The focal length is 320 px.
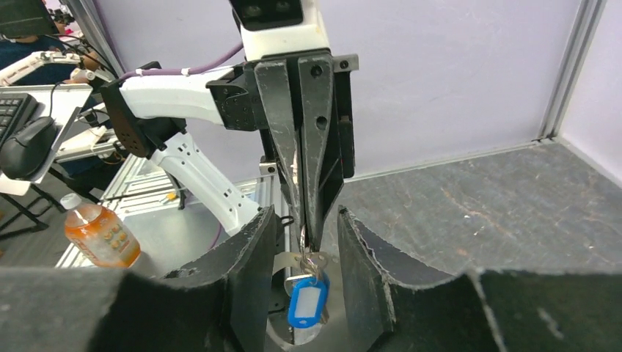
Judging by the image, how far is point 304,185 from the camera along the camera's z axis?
0.664 ft

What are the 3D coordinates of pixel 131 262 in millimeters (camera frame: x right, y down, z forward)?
(-406, 194, 719)

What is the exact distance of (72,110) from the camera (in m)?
0.501

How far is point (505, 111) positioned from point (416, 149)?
0.790 ft

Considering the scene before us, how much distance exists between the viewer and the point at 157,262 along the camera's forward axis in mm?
723

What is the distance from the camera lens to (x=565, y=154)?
0.756m

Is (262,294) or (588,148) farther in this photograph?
(588,148)

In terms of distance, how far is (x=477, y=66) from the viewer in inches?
29.08

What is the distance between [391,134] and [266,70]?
2.268 feet

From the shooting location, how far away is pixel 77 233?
0.631 m

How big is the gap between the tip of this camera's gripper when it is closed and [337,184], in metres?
0.100

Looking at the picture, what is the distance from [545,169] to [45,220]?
296.6 cm

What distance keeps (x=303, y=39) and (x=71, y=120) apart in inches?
17.87

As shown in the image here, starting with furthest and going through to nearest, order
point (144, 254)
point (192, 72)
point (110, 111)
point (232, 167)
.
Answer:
point (232, 167)
point (144, 254)
point (110, 111)
point (192, 72)

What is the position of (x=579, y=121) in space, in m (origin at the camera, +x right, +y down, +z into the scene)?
(0.656, -0.136, 0.765)

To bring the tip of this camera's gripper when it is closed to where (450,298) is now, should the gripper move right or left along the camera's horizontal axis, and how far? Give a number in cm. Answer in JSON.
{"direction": "right", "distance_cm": 1.9}

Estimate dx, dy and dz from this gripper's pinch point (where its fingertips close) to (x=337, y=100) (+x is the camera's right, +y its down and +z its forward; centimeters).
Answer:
(2.3, -7.4, 9.0)

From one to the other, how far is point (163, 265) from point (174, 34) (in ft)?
1.646

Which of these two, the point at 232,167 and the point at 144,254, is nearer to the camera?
the point at 144,254

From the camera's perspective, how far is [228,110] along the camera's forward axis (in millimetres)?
352

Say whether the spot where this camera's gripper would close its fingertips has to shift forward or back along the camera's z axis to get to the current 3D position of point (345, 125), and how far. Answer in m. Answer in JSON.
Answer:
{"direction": "forward", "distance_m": 0.086}

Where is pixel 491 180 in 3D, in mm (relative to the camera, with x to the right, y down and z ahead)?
(425, 7, 735)

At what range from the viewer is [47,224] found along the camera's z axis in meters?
2.259

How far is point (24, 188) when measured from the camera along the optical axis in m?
0.447

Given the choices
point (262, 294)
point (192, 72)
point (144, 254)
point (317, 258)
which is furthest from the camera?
point (144, 254)

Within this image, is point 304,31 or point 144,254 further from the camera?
point 144,254

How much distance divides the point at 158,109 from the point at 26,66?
1.107 metres
